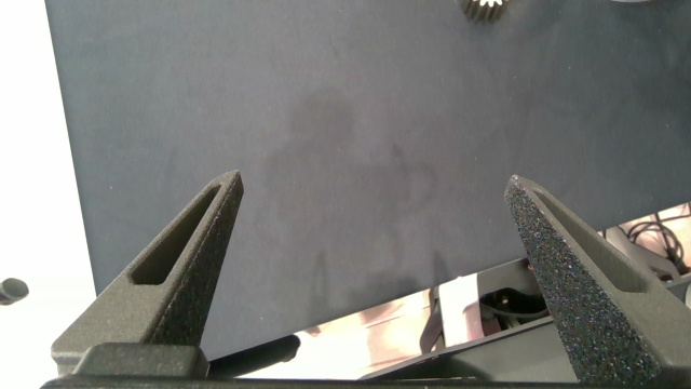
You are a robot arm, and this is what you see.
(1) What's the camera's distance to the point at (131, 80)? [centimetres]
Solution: 37.9 centimetres from the camera.
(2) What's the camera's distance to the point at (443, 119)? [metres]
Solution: The depth is 0.345 metres.
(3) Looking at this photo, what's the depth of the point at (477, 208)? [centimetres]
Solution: It's 32.7 centimetres away.
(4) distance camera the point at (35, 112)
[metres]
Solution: 0.383 metres from the camera.
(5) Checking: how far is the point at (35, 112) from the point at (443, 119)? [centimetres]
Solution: ~44.1 centimetres
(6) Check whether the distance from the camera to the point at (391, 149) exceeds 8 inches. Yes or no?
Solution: Yes.
